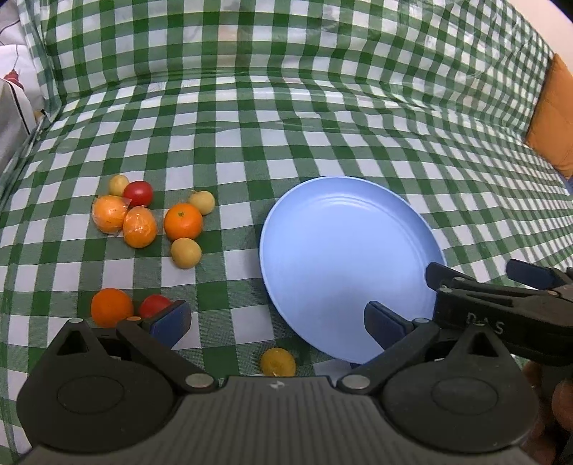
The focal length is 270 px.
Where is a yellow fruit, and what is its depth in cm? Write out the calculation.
Position in the image: (186, 250)
Edges: (179, 238), (192, 267)
Size in pixels = sqrt((192 - 179)**2 + (267 - 238)**2) = 32 px
Real size ~ 2.8 cm
Depth = focal length * real size / size in pixels = 270 * 2.8 / 32 = 23.6 cm
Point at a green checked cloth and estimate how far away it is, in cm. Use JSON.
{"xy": [241, 101], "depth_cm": 37.8}
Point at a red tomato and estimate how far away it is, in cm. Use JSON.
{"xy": [138, 191], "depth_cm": 24.5}
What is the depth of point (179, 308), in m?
0.123
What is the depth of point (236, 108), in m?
0.370
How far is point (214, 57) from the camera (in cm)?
38.4
